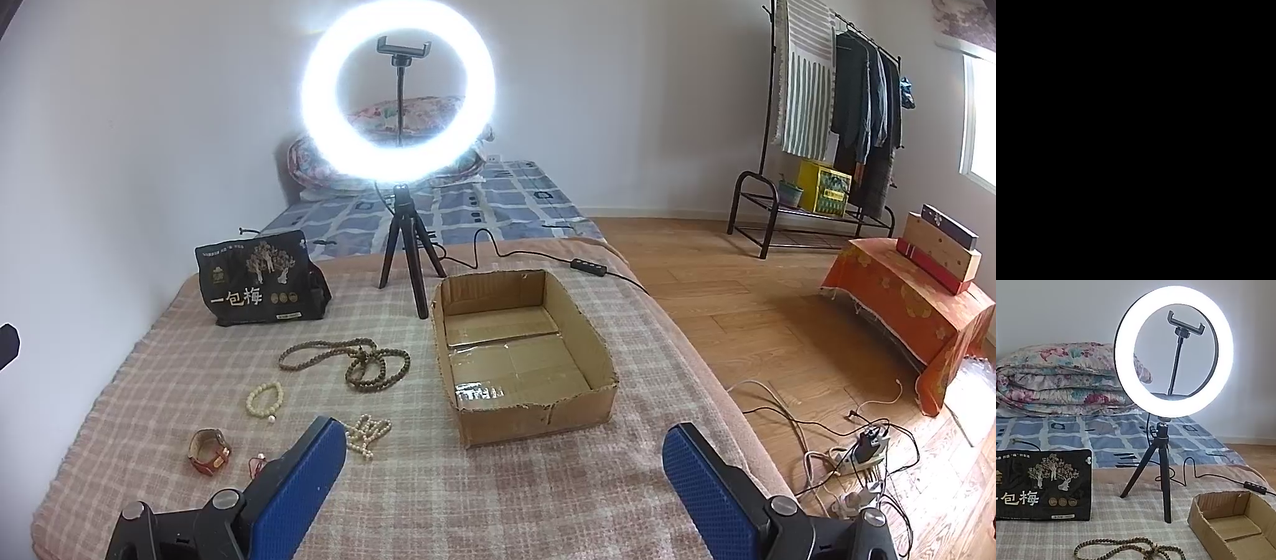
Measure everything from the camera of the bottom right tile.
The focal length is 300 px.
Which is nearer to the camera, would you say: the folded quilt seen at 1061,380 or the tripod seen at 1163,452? tripod
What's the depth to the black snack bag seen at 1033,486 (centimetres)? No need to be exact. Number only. 56
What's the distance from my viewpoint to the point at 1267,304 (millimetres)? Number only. 1998
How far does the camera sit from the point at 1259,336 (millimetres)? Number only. 2055
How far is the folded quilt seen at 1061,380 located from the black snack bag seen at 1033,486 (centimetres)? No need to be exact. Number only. 86
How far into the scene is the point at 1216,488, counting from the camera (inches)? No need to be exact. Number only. 31
